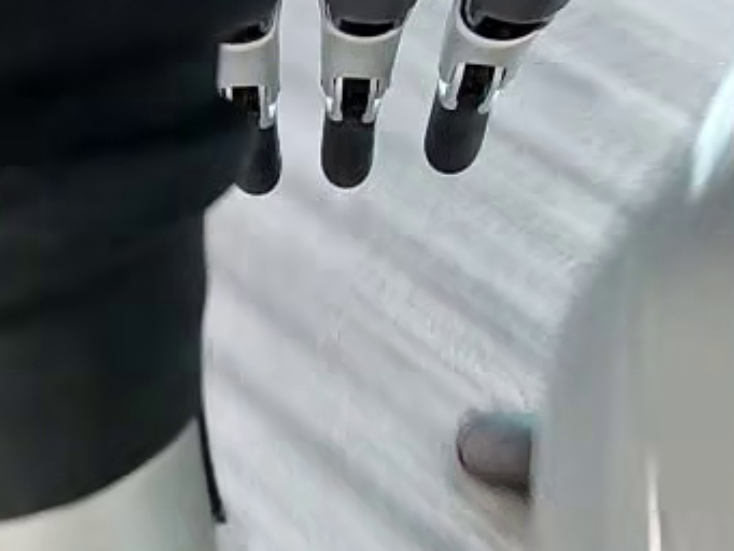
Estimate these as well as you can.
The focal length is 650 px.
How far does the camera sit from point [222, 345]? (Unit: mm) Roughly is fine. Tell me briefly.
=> Estimated at 603 millimetres.
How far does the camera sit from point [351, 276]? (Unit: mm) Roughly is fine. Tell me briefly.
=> Estimated at 591 millimetres.
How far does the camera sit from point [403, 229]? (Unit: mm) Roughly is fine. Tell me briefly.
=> Estimated at 587 millimetres.
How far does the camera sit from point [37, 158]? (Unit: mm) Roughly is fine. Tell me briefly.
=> Estimated at 48 millimetres.
